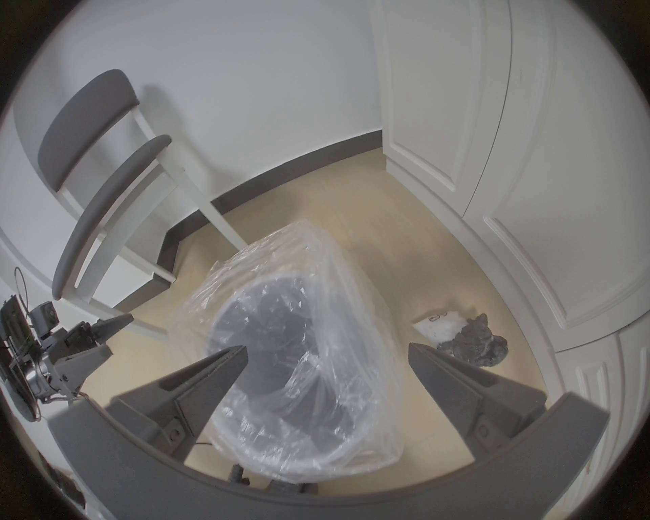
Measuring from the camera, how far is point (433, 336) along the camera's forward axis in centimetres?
30.5

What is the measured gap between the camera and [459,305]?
35.9 cm

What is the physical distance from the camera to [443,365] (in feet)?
0.193

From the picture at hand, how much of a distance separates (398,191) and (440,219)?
0.192 meters

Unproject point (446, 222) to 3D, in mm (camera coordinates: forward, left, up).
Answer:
(463, -374, 122)

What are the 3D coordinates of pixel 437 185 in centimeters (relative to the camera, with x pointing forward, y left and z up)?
(40.7, -31.4, 21.4)

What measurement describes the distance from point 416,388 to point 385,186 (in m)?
0.647

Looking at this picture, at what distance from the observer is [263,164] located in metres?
0.667

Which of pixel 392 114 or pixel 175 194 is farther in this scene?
pixel 175 194

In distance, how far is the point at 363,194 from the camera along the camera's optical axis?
619mm

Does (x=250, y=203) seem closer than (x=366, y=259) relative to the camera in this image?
No

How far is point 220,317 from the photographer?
0.202m

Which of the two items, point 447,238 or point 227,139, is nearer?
point 447,238

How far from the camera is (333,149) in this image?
2.346 ft

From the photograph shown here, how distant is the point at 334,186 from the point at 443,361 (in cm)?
71.3

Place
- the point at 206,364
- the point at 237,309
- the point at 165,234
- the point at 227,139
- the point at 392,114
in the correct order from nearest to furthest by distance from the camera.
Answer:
the point at 206,364 → the point at 237,309 → the point at 392,114 → the point at 227,139 → the point at 165,234

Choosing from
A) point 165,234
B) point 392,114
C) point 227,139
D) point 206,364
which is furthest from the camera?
point 165,234

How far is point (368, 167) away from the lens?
70.2 centimetres

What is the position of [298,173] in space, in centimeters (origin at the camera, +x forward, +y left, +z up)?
(75.6, 11.9, 41.4)

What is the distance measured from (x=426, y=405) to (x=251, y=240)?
71.8 cm

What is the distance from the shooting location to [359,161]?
742 millimetres

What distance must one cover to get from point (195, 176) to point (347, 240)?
681 mm

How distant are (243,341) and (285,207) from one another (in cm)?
57.3
